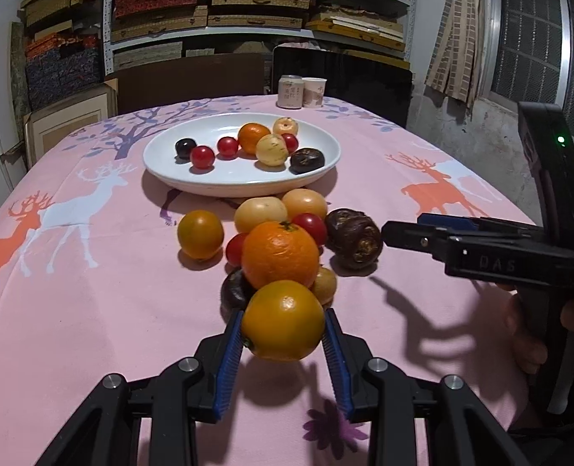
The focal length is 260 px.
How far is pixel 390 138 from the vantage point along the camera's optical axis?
1.632 feet

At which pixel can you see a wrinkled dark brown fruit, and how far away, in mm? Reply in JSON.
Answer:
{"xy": [353, 238], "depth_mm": 188}

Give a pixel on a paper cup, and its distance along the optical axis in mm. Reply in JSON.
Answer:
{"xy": [313, 92], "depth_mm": 623}

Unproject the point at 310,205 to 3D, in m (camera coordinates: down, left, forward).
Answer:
(-0.025, -0.020, 0.228)

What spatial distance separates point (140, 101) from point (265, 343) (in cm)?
149.6

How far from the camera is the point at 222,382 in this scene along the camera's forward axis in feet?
0.221

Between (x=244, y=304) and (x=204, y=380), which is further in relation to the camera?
(x=244, y=304)

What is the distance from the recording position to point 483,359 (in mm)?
133

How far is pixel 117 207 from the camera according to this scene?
24.3cm

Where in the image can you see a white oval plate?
(185, 173)

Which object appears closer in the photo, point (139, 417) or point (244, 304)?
point (139, 417)

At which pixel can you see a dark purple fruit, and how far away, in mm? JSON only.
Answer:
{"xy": [236, 291], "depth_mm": 149}

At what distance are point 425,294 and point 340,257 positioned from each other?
0.258 feet

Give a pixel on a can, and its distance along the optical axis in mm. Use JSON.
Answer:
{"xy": [291, 92], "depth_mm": 595}

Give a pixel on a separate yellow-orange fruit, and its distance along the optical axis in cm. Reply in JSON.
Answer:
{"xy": [201, 234], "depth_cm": 18.0}

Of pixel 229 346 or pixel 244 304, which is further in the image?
pixel 244 304

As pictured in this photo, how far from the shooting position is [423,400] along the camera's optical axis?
0.059 m

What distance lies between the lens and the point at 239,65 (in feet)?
3.971

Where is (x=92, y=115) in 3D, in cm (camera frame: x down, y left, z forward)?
(-65.5, 103.3, 99.1)

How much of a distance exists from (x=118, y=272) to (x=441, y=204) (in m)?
0.377

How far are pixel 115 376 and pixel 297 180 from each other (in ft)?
0.717

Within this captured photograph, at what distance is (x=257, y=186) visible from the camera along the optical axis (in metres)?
0.230

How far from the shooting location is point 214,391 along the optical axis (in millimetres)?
62
